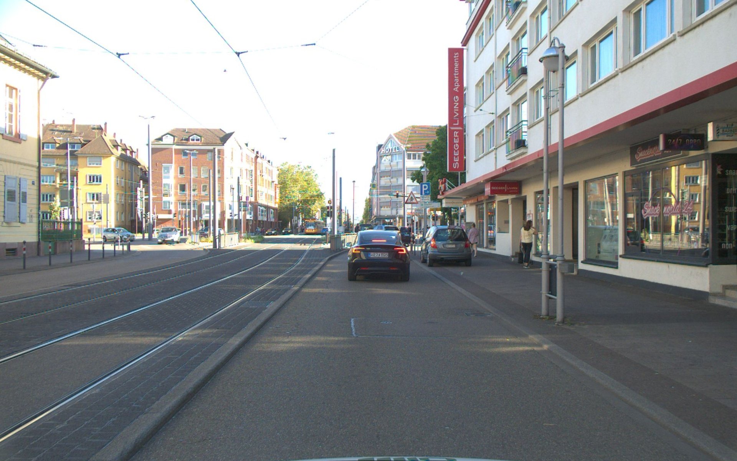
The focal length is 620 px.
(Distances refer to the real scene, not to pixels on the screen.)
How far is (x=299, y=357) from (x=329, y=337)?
137cm

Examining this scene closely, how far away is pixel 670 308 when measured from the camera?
11.4 meters

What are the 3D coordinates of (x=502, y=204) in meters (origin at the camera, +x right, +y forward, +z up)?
(6.41, 30.96, 1.06)

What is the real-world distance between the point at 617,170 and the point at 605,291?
3.61 metres

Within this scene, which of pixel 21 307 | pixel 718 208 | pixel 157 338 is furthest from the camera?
pixel 718 208

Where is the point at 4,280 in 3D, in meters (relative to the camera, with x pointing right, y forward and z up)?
(-11.44, 19.14, -1.59)

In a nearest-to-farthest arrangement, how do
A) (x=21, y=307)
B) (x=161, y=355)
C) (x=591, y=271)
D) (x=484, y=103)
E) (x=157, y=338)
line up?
(x=161, y=355) < (x=157, y=338) < (x=21, y=307) < (x=591, y=271) < (x=484, y=103)

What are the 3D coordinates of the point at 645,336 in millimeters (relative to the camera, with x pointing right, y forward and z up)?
(3821, 8760, -1476)

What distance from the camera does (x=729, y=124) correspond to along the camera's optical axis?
424 inches

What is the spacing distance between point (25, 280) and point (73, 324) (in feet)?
37.8

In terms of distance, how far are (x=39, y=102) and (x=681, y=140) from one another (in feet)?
98.9

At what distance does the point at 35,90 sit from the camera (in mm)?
30743

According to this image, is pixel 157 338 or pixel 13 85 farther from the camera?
pixel 13 85

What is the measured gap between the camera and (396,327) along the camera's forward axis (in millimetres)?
9641

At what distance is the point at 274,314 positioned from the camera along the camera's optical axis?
35.2ft

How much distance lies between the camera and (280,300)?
40.8 feet

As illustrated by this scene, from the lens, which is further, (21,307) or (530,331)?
(21,307)

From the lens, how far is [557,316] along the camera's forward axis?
10.6 m

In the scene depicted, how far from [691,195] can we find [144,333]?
11022mm

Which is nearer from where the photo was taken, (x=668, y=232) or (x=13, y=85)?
(x=668, y=232)

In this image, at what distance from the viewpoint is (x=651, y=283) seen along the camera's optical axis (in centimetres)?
1463

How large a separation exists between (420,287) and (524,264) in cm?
796

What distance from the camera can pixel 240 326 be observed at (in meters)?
9.11
